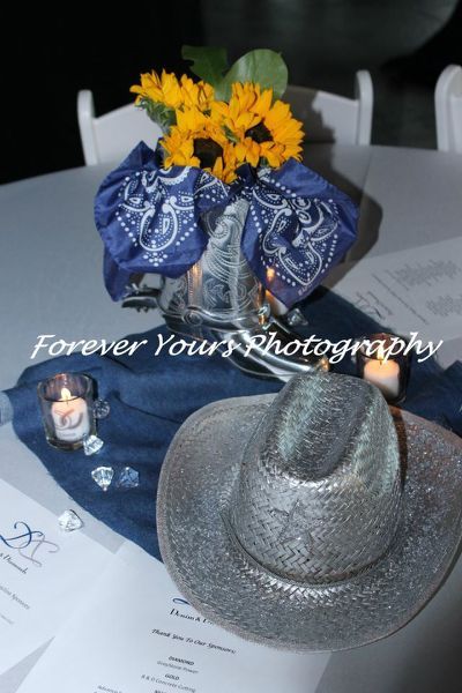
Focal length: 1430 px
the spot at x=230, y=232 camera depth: 1319 mm
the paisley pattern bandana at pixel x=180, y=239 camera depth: 1292 mm
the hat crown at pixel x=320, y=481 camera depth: 1117 mm
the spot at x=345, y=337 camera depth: 1455 mm
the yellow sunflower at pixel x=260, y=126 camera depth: 1280 mm
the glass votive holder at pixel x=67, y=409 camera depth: 1300 mm
